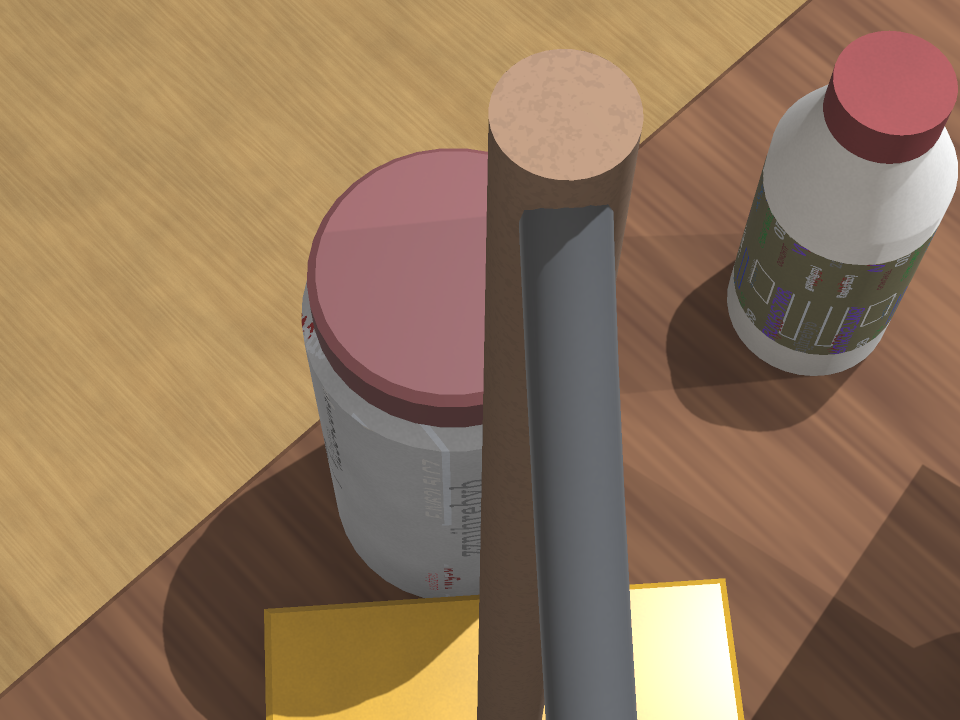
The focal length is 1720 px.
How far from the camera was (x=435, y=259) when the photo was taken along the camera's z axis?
14.55 inches

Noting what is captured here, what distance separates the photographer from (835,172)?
1.401ft

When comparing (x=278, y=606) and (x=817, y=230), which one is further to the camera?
(x=278, y=606)

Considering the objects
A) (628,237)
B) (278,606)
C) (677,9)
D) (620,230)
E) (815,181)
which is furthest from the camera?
(677,9)

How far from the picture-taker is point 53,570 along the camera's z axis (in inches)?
48.84

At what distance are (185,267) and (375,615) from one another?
36.03 inches

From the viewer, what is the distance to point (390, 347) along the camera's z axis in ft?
1.184

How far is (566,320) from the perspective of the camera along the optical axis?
7.21 inches

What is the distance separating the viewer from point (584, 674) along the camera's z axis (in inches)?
7.38

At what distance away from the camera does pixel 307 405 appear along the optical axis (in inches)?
51.02

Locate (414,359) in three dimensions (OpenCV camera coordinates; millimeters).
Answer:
(-14, 0, 360)

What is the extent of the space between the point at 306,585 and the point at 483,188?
15.4 cm

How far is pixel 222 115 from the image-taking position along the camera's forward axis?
1.404m

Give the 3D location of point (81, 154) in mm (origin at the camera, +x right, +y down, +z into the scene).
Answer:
(-322, -166, 1387)

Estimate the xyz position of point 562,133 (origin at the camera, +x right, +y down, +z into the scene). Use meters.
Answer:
(0.009, -0.023, 0.177)

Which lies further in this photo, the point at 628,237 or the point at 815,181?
the point at 628,237

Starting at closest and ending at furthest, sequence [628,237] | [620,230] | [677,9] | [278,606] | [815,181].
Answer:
[620,230], [815,181], [278,606], [628,237], [677,9]

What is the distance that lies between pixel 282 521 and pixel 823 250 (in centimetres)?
17.0

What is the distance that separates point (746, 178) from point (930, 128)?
5.24 inches

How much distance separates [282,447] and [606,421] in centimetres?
110.8

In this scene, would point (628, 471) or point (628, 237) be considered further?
point (628, 237)

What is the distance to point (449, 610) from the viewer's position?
46.4 centimetres

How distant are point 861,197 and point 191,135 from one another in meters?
1.032
